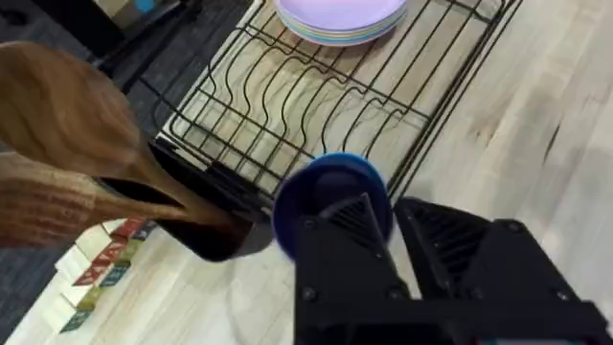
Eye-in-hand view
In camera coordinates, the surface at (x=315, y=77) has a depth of 44.9 cm.
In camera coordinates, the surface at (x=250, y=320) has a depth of 38.1 cm.
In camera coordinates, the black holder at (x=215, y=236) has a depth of 31.6 cm.
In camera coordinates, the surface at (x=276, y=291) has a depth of 38.5 cm.
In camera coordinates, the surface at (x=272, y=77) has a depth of 45.3 cm.
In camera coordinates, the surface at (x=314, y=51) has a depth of 45.8 cm.
